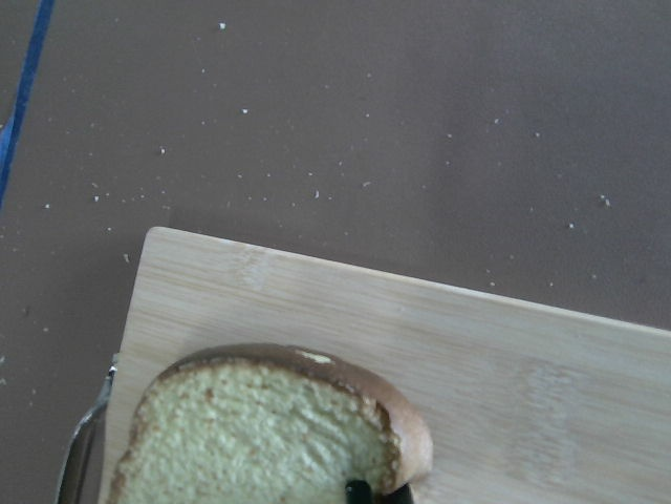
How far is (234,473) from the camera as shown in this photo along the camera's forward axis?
0.153 m

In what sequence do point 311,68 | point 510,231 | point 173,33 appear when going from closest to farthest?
point 510,231, point 311,68, point 173,33

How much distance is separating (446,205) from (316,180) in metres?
0.054

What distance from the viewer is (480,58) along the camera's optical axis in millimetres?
186

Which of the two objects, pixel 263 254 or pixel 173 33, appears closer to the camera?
pixel 263 254

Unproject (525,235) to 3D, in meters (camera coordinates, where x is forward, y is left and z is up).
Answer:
(0.176, -0.069, 0.005)

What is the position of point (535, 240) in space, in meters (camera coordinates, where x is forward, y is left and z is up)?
(0.175, -0.072, 0.003)

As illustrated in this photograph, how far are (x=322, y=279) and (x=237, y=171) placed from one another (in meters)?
0.068

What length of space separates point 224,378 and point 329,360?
0.114ft

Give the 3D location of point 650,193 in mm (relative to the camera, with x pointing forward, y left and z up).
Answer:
(166, -108, 19)

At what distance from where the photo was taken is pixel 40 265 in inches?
9.48

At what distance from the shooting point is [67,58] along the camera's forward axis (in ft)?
0.815

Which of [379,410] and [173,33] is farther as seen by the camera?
[173,33]

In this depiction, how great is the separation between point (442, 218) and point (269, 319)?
3.01 inches

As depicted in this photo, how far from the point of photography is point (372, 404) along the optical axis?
0.146 meters

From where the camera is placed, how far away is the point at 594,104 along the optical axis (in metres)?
0.173

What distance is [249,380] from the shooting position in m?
0.156

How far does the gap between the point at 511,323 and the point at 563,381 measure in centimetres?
2.4

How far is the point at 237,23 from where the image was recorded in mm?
220

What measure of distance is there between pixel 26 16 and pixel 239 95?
0.143 m

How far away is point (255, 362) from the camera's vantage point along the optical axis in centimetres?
15.6

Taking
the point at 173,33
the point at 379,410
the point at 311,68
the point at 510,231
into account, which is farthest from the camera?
the point at 173,33

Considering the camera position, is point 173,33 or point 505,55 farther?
point 173,33
